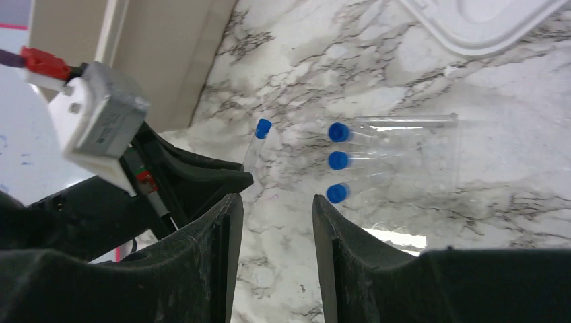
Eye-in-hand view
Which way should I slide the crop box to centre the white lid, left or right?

Right

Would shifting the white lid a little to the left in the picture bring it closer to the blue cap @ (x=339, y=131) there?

Yes

